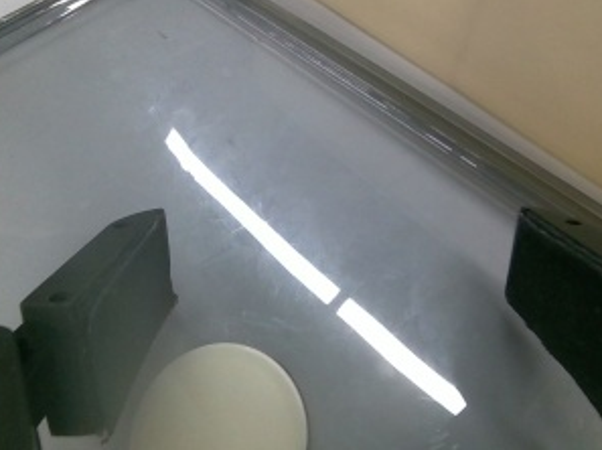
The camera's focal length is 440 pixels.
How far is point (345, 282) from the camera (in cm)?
10.8
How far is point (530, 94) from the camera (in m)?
0.116
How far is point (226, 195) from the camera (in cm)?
12.1
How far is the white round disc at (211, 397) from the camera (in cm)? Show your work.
Physical size ≈ 3.3 cm
Edges: (146, 397), (298, 397)
Size in the image = 298 − 146 = 152 px
Depth = focal length × physical size ÷ size in the image = 440 × 3.3 ÷ 152 = 9.6 cm
